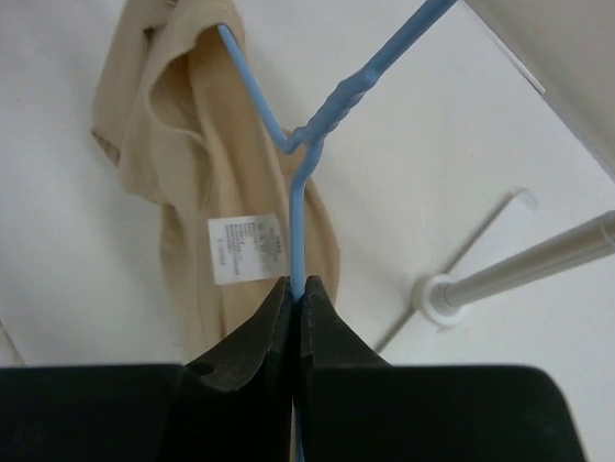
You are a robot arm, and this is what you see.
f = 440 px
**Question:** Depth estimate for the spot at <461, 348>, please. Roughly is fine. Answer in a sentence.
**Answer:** The distance from the camera to the spot at <461, 348> is 47 centimeters.

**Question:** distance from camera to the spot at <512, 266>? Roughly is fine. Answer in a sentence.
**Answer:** Looking through the camera, the spot at <512, 266> is about 32 centimeters away.

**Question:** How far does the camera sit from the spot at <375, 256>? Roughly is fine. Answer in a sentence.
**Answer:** Relative to the camera, the spot at <375, 256> sits at a depth of 49 centimeters.

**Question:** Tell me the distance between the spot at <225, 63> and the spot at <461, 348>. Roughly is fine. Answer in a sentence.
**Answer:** The vector from the spot at <225, 63> to the spot at <461, 348> has a length of 40 centimeters.

